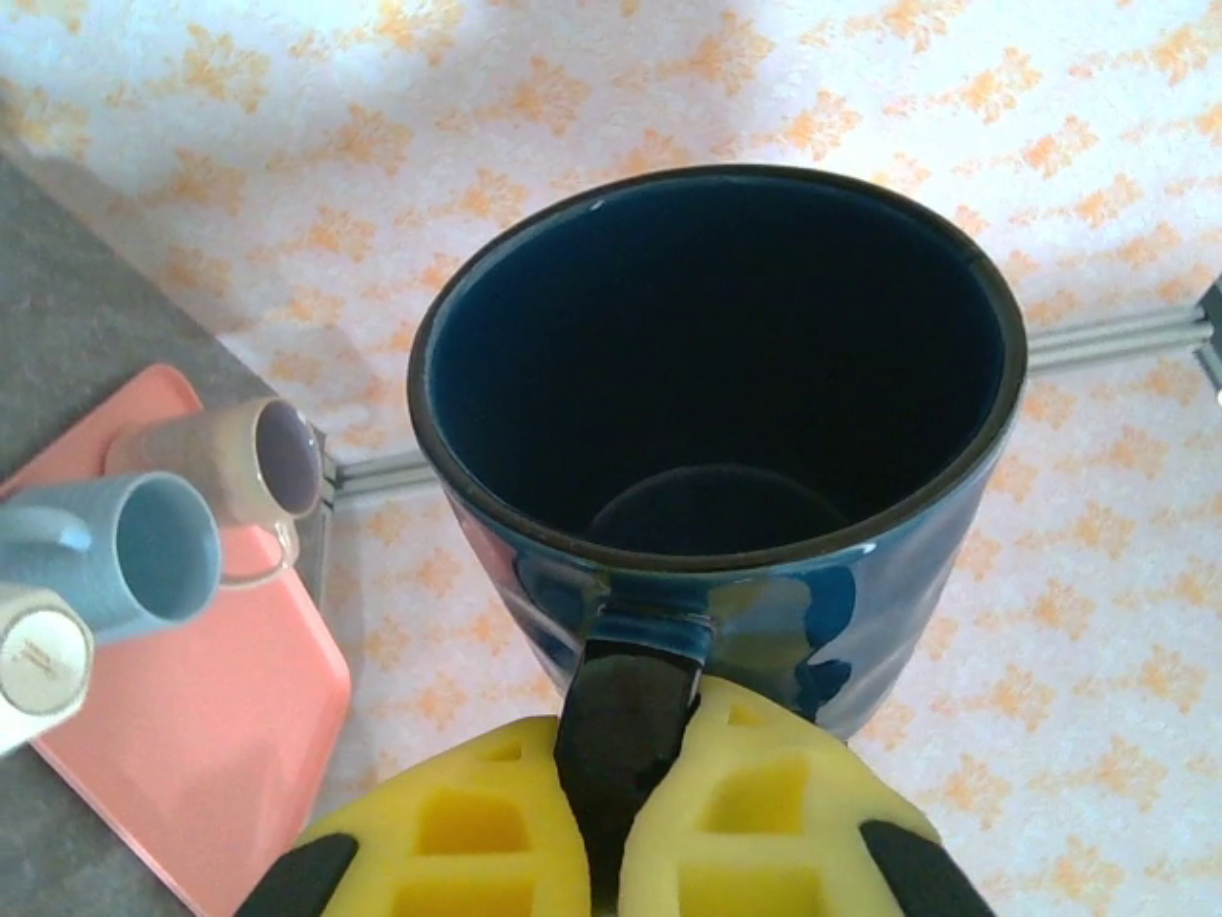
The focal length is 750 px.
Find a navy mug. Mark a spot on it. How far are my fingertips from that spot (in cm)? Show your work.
Where the fingertips would meet: pixel (611, 738), depth ≈ 9.4 cm
Navy mug: pixel (715, 396), depth ≈ 16.8 cm
Forward = object depth − fingertip depth = 16.8 − 9.4 = 7.4 cm
Right of the fingertips ≈ 2.4 cm
Down from the fingertips ≈ -4.9 cm
Distance = √(forward² + right² + down²) = √(7.4² + 2.4² + (-4.9)²) = 9.2 cm
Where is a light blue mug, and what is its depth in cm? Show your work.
Pixel: (96, 558)
Opposite edges: (99, 478), (121, 639)
Apparent size = √((121 − 99)² + (639 − 478)²) = 162 px
Actual size ≈ 9.1 cm
Distance = focal length × actual size ÷ apparent size = 750 × 9.1 ÷ 162 = 42.1 cm
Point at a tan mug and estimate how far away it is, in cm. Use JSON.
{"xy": [252, 457], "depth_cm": 48.9}
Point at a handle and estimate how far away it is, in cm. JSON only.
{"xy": [287, 533], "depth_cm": 53.6}
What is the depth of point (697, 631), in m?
0.089
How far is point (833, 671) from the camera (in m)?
0.107
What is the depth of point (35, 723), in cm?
31.1
